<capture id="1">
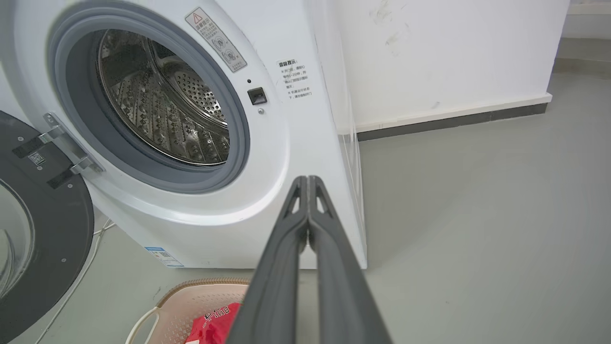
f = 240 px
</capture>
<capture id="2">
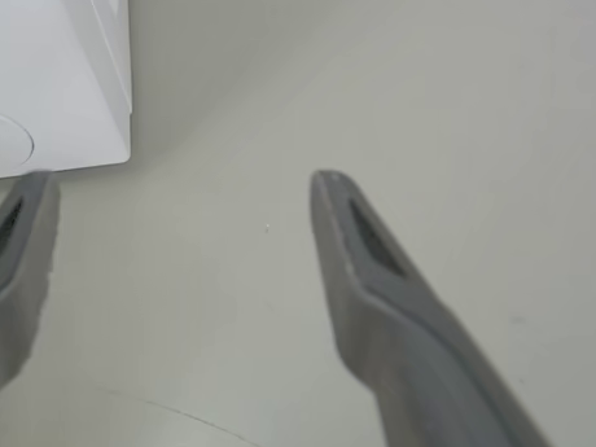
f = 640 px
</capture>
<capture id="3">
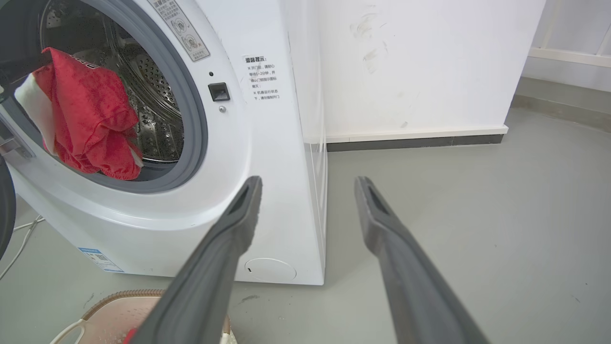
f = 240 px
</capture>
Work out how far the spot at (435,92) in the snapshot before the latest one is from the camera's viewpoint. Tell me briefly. 511 mm.
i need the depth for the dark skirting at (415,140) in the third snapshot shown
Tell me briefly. Its depth is about 933 mm.
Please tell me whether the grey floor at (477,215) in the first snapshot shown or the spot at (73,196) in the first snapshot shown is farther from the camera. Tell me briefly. Probably the grey floor at (477,215) in the first snapshot shown.
